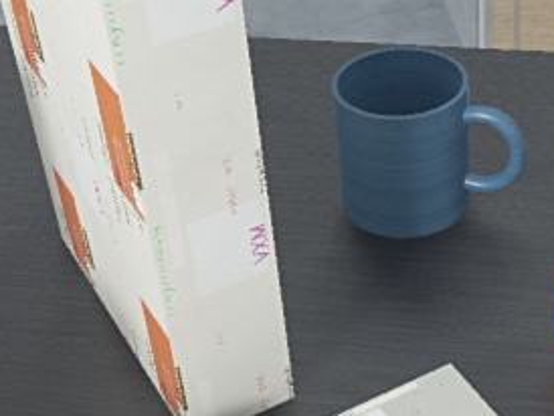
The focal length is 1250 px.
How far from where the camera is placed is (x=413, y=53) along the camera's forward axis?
0.755 m

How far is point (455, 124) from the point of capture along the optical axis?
711 mm

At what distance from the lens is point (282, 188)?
31.41 inches

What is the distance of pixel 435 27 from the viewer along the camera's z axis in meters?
2.138

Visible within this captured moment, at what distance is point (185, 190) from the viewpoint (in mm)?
550

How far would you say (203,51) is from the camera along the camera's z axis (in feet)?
1.698

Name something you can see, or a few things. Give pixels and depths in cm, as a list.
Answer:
- mug (411,154): 70.8 cm

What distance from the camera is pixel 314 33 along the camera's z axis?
216.1cm

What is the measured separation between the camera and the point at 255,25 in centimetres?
217.3
